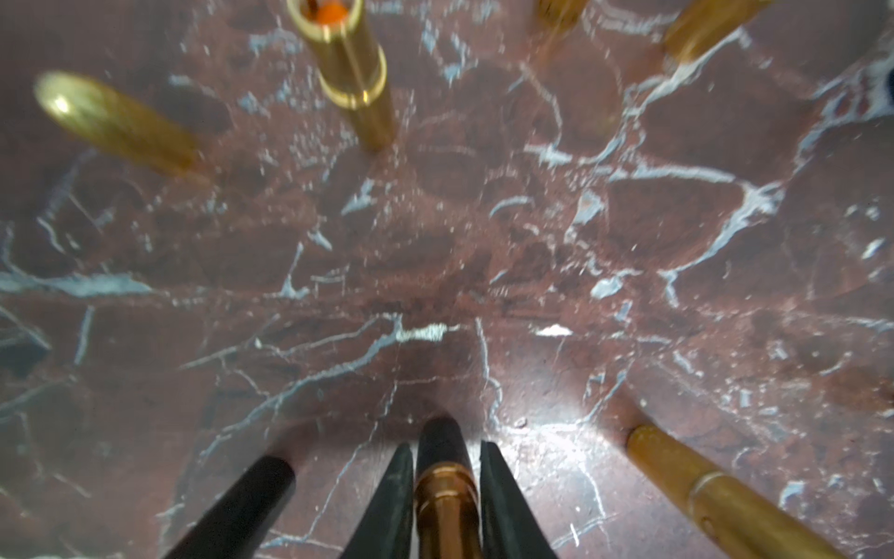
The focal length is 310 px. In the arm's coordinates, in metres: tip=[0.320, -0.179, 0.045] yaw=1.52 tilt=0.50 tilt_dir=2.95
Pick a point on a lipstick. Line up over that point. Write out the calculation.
Lipstick: pixel (447, 489)
Spot straight below the gripper: (446, 455)
Gap right in the image ≈ 0.000 m
Gap up in the image ≈ -0.005 m
Image right, in the arm's axes = (cos(yaw), sin(yaw)) = (cos(1.52), sin(1.52)) = (0.051, 0.999)
Image up, in the arm's axes = (-sin(yaw), cos(yaw)) = (-0.999, 0.051)
Move = gap right × image right + gap up × image up = 0.000 × (0.051, 0.999) + (-0.005) × (-0.999, 0.051) = (0.005, 0.000) m
New position = tip + move = (0.320, -0.179) + (0.005, 0.000) = (0.325, -0.179) m
Distance to move = √(0.005² + 0.000²) = 0.005 m
Lined up before moving (within 0.02 m)? 0.005 < 0.02, so yes
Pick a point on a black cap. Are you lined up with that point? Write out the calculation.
Black cap: pixel (242, 503)
Spot straight below the gripper: (446, 455)
Gap right in the image ≈ -0.066 m
Gap up in the image ≈ -0.018 m
Image right, in the arm's axes = (cos(yaw), sin(yaw)) = (cos(1.52), sin(1.52)) = (0.051, 0.999)
Image up, in the arm's axes = (-sin(yaw), cos(yaw)) = (-0.999, 0.051)
Move = gap right × image right + gap up × image up = -0.066 × (0.051, 0.999) + (-0.018) × (-0.999, 0.051) = (0.015, -0.067) m
New position = tip + move = (0.320, -0.179) + (0.015, -0.067) = (0.335, -0.246) m
Distance to move = √(0.015² + (-0.067)²) = 0.069 m
Lined up (within 0.02 m)? 0.069 ≥ 0.02, so no
